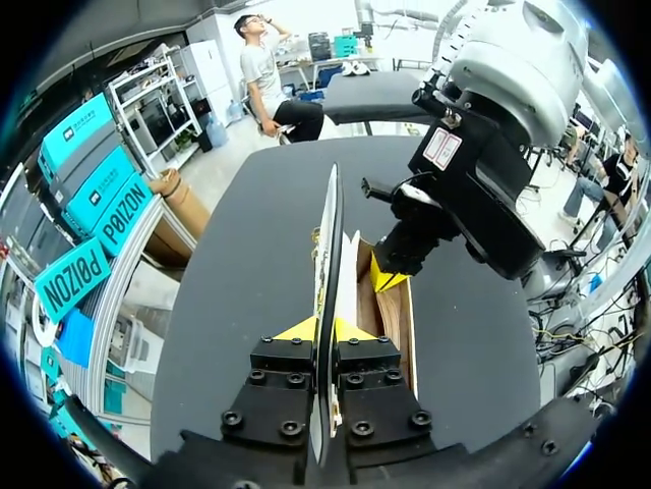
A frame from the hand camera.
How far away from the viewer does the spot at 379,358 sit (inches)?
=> 3.0 inches
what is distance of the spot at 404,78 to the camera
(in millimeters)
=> 1306 millimeters
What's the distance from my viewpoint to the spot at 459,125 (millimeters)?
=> 102 millimeters
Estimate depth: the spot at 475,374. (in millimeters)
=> 217 millimeters
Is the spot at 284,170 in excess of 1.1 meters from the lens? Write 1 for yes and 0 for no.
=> 0
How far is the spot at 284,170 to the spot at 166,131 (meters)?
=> 3.362 meters
